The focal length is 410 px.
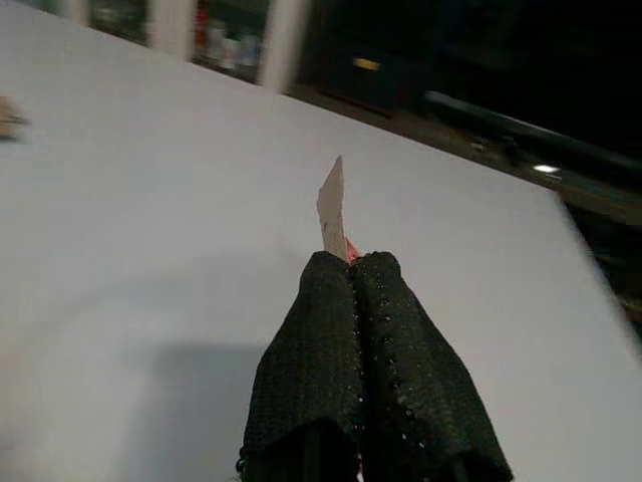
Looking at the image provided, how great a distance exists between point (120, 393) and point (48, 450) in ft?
0.104

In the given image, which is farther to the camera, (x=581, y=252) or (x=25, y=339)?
(x=581, y=252)

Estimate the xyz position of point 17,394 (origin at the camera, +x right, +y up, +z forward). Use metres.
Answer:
(-0.129, -0.066, 0.172)

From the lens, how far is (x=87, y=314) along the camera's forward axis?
0.212 meters

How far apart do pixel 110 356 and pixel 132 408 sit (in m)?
0.031

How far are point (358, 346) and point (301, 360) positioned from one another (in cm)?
1.1

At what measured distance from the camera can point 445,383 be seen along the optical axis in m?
0.060

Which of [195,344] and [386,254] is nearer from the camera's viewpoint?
[386,254]

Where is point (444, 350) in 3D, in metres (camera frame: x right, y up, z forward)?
(0.020, -0.018, 0.066)

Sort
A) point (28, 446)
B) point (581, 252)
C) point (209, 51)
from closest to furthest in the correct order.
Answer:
point (28, 446) → point (581, 252) → point (209, 51)

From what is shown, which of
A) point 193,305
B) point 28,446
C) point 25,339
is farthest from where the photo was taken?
point 193,305

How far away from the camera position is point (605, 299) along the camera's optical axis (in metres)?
0.363

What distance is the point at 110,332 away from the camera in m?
0.207

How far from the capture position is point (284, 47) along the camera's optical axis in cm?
97.5

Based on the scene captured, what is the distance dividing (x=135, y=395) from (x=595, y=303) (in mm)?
366

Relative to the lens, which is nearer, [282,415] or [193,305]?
[282,415]

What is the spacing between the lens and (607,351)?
0.302 m

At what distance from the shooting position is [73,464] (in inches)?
6.14

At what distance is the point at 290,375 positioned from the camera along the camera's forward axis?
60 mm

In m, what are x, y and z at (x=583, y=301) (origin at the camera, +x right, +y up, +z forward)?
(0.229, -0.055, 0.351)

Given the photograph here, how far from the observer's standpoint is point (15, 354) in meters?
0.186

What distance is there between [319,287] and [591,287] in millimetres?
392
